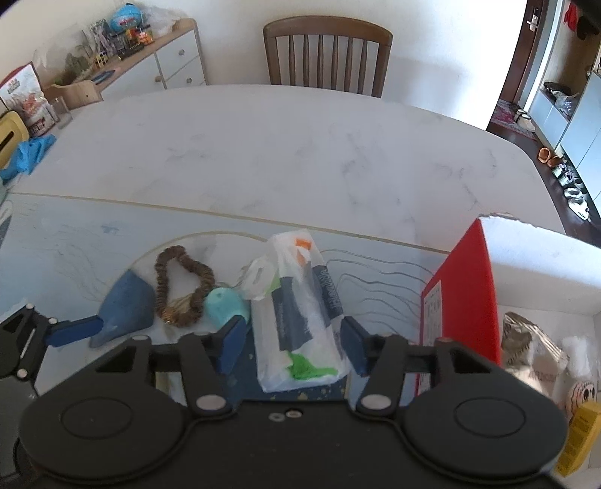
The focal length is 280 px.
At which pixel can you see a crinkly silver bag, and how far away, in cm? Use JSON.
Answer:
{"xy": [526, 345], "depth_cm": 14.6}

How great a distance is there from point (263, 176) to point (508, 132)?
2488 mm

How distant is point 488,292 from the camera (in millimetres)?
125

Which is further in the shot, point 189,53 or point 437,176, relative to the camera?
point 189,53

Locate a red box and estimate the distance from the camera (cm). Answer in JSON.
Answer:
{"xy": [466, 285], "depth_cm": 15.1}

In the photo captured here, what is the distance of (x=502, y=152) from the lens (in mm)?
345

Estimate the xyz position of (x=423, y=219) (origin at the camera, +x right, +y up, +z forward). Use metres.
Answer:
(0.138, 0.042, 0.279)

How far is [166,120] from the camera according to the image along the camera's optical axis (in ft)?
1.304

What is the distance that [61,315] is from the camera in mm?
230

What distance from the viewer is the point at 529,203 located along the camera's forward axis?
0.964 ft

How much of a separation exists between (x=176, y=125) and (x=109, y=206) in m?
0.175

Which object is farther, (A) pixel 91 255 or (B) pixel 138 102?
(B) pixel 138 102

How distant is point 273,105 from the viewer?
39.6 centimetres

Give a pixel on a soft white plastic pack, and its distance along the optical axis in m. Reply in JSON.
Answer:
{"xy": [296, 323], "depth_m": 0.167}

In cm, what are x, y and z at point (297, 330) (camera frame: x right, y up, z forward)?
(0.2, -4.3, 16.6)

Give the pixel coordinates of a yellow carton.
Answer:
[579, 432]

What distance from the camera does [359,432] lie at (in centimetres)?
4.8

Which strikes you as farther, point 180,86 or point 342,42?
point 180,86

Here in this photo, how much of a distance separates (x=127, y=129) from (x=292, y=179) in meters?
0.339

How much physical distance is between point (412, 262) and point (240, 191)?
19.5 centimetres

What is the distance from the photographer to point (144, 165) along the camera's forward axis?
34.1 centimetres
